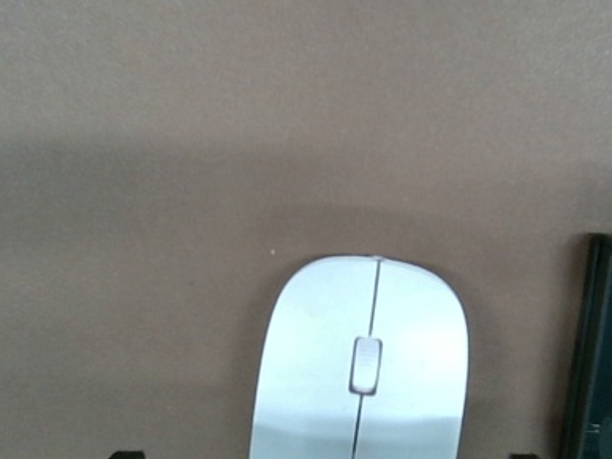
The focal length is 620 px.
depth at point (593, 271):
162 mm
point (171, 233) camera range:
181 mm
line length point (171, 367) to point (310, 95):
91 mm
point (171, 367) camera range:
189 mm
